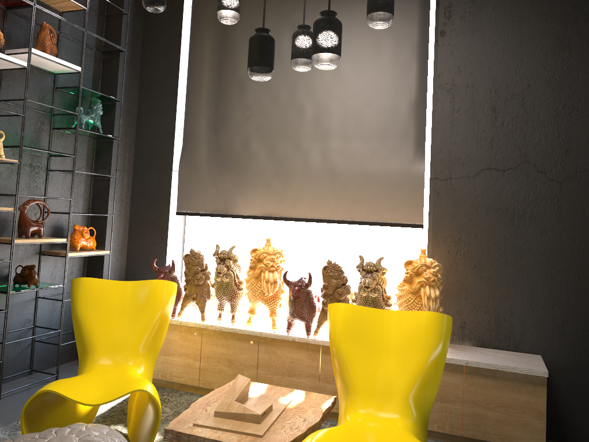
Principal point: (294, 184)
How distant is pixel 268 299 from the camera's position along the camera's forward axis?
3.53m

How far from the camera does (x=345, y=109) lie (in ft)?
13.5

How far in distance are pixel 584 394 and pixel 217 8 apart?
3.21 metres

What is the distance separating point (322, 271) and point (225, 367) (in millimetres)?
1029

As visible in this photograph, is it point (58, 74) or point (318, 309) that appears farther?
point (58, 74)

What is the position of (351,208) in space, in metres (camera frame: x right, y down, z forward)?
(0.45, 0.19, 4.04)

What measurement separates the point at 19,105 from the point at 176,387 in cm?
241

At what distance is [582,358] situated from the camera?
322 centimetres

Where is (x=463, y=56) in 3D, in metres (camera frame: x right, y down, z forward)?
(1.21, -0.91, 3.62)

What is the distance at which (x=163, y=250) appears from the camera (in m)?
4.61

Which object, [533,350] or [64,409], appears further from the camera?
[533,350]

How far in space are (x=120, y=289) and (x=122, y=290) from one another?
0.02 metres

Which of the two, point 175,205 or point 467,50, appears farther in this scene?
point 175,205

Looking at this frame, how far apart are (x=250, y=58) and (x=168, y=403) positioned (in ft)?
8.20

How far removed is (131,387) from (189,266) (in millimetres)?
1216

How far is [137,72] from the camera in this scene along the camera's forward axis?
190 inches

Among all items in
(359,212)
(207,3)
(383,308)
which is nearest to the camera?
(383,308)

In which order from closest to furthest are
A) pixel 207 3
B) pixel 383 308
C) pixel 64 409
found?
pixel 64 409, pixel 383 308, pixel 207 3

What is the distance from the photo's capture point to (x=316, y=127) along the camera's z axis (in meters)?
4.20

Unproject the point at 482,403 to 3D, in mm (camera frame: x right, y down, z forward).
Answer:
(1124, 1307, 3037)

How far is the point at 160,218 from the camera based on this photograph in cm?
464

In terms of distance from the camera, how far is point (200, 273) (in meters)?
3.74

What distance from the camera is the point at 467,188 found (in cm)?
354
